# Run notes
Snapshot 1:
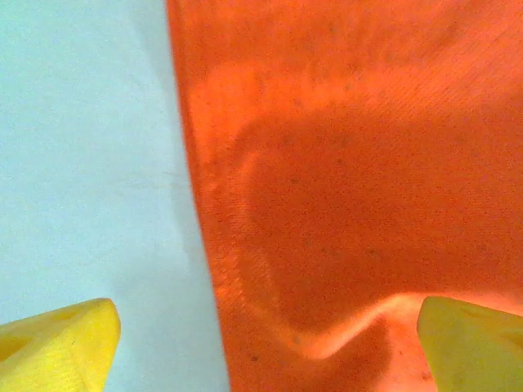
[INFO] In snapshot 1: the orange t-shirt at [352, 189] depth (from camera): 13 centimetres
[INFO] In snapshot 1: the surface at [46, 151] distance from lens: 16 centimetres
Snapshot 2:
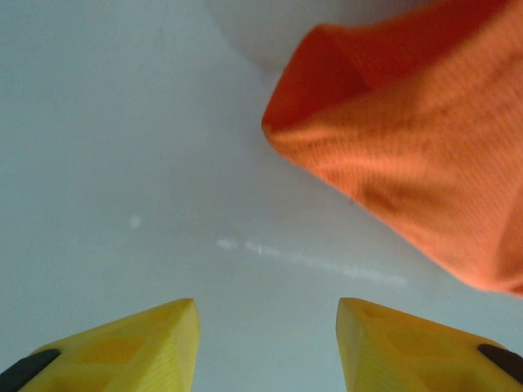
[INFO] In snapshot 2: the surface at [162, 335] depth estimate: 7 centimetres
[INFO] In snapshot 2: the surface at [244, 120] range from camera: 11 centimetres
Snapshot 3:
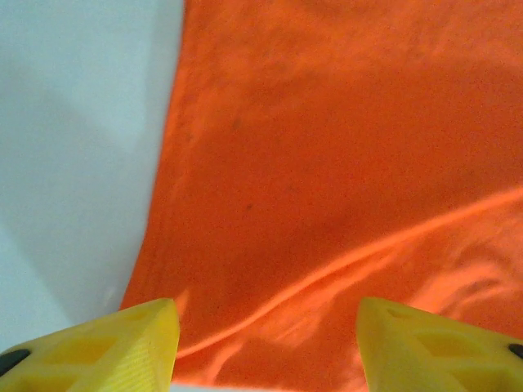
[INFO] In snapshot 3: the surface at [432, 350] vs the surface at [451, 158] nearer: the surface at [432, 350]
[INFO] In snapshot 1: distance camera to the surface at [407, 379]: 14 centimetres
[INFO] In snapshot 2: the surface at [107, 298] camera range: 13 centimetres
